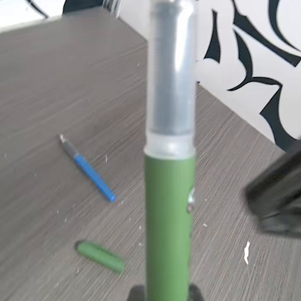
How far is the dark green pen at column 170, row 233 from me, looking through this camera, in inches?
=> roughly 2.6in
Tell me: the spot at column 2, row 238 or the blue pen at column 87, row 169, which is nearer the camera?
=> the spot at column 2, row 238
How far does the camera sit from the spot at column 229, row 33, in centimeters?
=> roughly 64.5cm
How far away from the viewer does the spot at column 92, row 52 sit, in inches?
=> roughly 23.7in
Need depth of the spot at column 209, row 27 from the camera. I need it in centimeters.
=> roughly 66.5cm
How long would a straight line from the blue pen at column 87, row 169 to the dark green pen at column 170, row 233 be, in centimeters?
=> roughly 35.7cm
